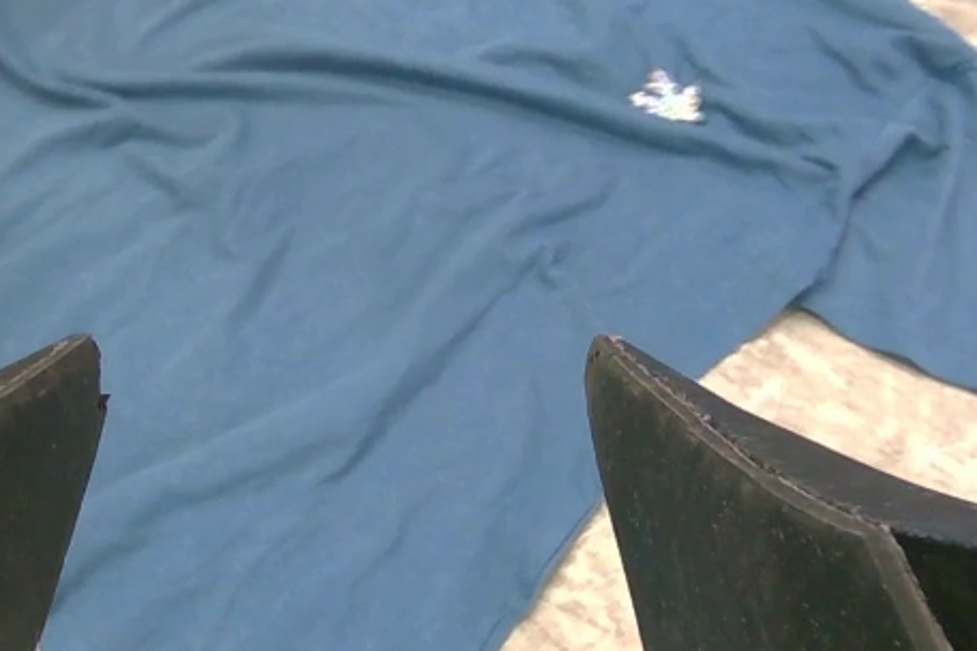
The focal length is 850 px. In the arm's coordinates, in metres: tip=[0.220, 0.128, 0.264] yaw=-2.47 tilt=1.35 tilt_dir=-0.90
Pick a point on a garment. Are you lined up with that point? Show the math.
Garment: pixel (343, 176)
Going straight down, the gripper lands at: (363, 554)
Offset right in the image ≈ -0.013 m
Offset up in the image ≈ 0.198 m
Image right, in the arm's axes = (cos(yaw), sin(yaw)) = (cos(-2.47), sin(-2.47)) = (-0.783, -0.622)
Image up, in the arm's axes = (-sin(yaw), cos(yaw)) = (0.622, -0.783)
Move = offset right × image right + offset up × image up = -0.013 × (-0.783, -0.622) + 0.198 × (0.622, -0.783) = (0.133, -0.147) m
Goal = tip + move = (0.220, 0.128) + (0.133, -0.147) = (0.353, -0.019) m
Length of the move = √(0.133² + (-0.147)²) = 0.198 m
Lined up (within 0.02 m)? 0.198 ≥ 0.02, so no
